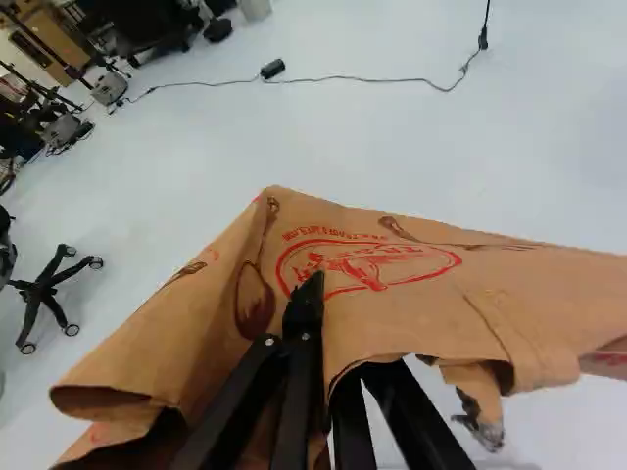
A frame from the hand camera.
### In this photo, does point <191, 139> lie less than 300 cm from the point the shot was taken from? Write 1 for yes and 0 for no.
1

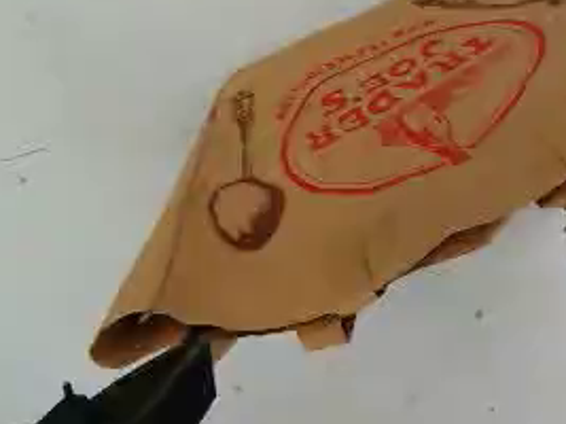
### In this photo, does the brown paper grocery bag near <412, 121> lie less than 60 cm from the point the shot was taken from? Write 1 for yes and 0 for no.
1

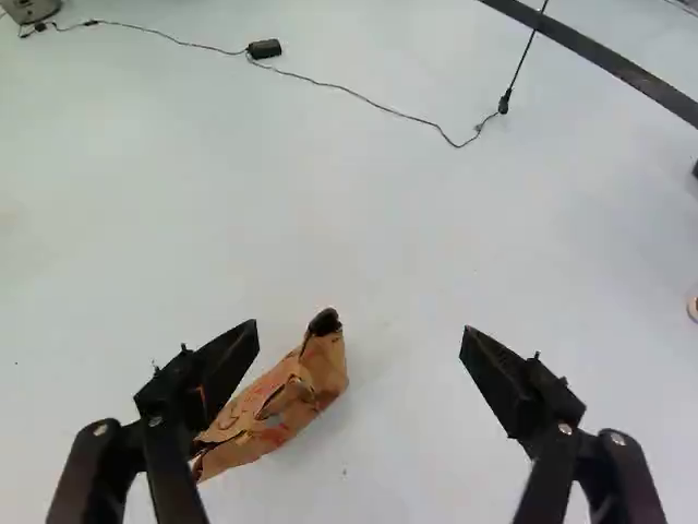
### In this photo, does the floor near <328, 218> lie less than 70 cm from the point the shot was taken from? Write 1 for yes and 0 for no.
0

